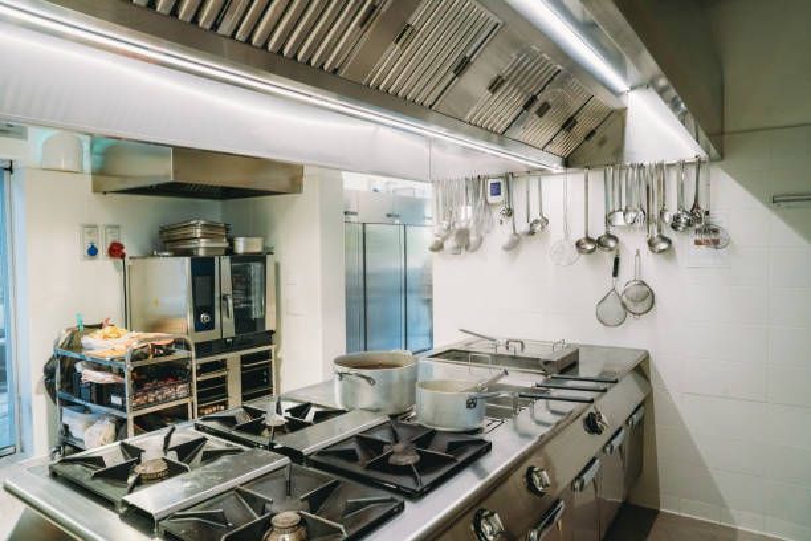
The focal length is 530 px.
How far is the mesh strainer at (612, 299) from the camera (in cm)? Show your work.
Edge pixels: (615, 252), (624, 321)
Actual span: about 36.3 cm
Apparent span = sqrt((624 - 615)^2 + (321 - 252)^2) = 70 px
Distance = focal length * actual span / apparent span = 530 * 36.3 / 70 = 274.8 cm
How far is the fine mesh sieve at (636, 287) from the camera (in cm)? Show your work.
Edge pixels: (635, 252), (653, 307)
Actual span: about 29.6 cm
Apparent span = sqrt((653 - 635)^2 + (307 - 252)^2) = 58 px
Distance = focal length * actual span / apparent span = 530 * 29.6 / 58 = 270.5 cm
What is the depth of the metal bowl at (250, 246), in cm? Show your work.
Edge pixels: (232, 245), (264, 245)
Actual span: about 24.1 cm
Apparent span = 264 - 232 = 32 px
Distance = focal length * actual span / apparent span = 530 * 24.1 / 32 = 399.2 cm
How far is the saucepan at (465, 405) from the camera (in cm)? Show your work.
Edge pixels: (415, 402), (502, 394)
Actual span: about 24.8 cm
Apparent span = sqrt((502 - 415)^2 + (402 - 394)^2) = 87 px
Distance = focal length * actual span / apparent span = 530 * 24.8 / 87 = 151.1 cm
